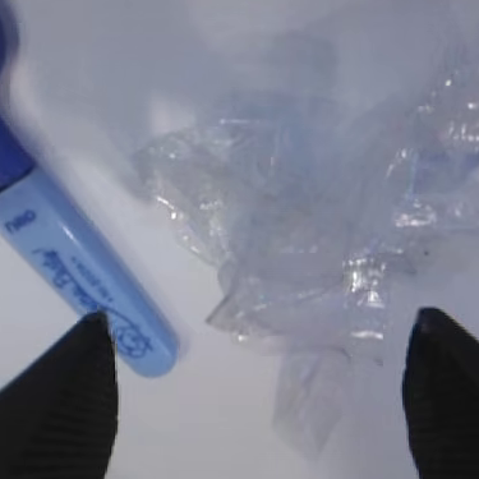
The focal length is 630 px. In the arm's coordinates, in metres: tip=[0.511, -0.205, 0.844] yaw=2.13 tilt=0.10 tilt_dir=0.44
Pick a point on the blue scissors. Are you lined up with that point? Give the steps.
Blue scissors: at (7, 197)
Going straight down, the gripper lands at: (255, 199)
Error right in the image ≈ -0.061 m
Error up in the image ≈ 0.004 m
Image right, in the arm's axes = (cos(yaw), sin(yaw)) = (cos(2.13), sin(2.13)) = (-0.531, 0.848)
Image up, in the arm's axes = (-sin(yaw), cos(yaw)) = (-0.848, -0.531)
Move = error right * image right + error up * image up = -0.061 * (-0.531, 0.848) + 0.004 * (-0.848, -0.531) = (0.029, -0.054) m
Goal = tip + move = (0.511, -0.205) + (0.029, -0.054) = (0.540, -0.259) m
Length of the move = sqrt(0.029^2 + (-0.054)^2) = 0.061 m
Lined up (within 0.02 m)? 0.061 >= 0.02, so no
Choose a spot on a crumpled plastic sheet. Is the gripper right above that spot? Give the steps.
Crumpled plastic sheet: at (325, 261)
Going straight down, the gripper lands at: (255, 199)
Error right in the image ≈ 0.019 m
Error up in the image ≈ -0.019 m
Image right, in the arm's axes = (cos(yaw), sin(yaw)) = (cos(2.13), sin(2.13)) = (-0.531, 0.848)
Image up, in the arm's axes = (-sin(yaw), cos(yaw)) = (-0.848, -0.531)
Move = error right * image right + error up * image up = 0.019 * (-0.531, 0.848) + (-0.019) * (-0.848, -0.531) = (0.006, 0.026) m
Goal = tip + move = (0.511, -0.205) + (0.006, 0.026) = (0.517, -0.179) m
Length of the move = sqrt(0.006^2 + 0.026^2) = 0.027 m
Lined up (within 0.02 m)? 0.027 >= 0.02, so no
